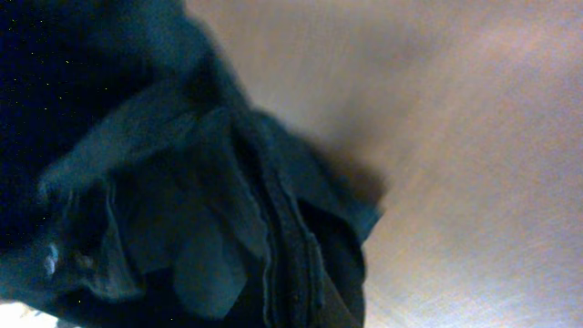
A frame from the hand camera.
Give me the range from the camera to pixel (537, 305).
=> roughly 23 cm
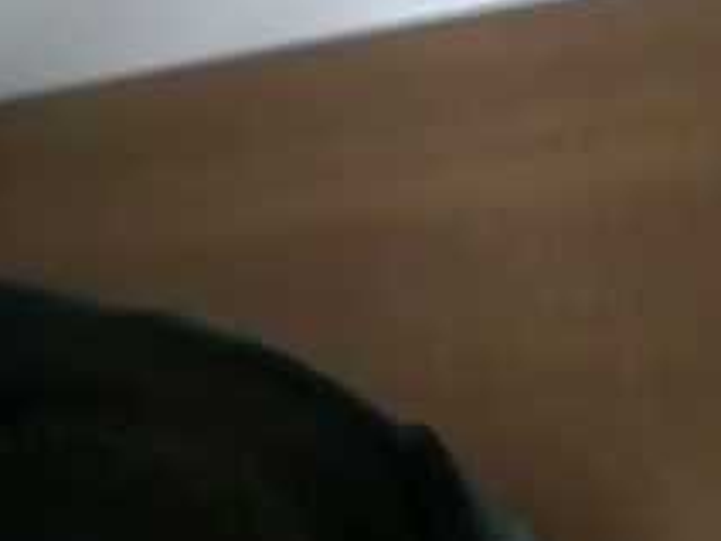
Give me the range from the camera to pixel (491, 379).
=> roughly 63 cm
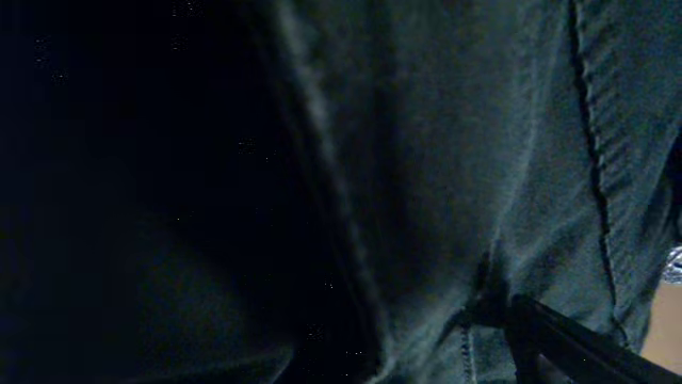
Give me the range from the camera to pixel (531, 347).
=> roughly 8 cm
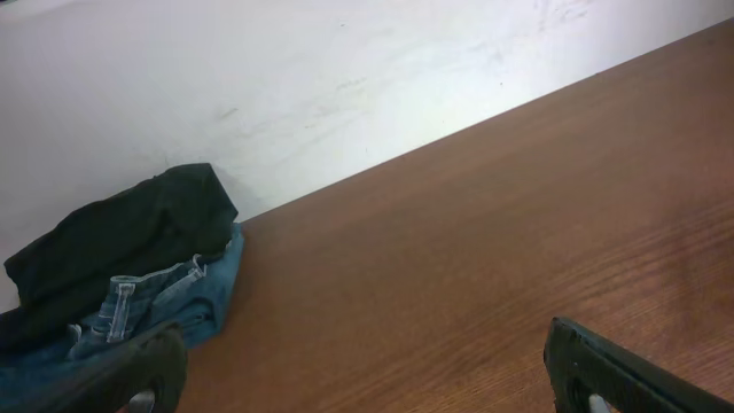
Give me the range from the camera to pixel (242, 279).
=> roughly 47 cm
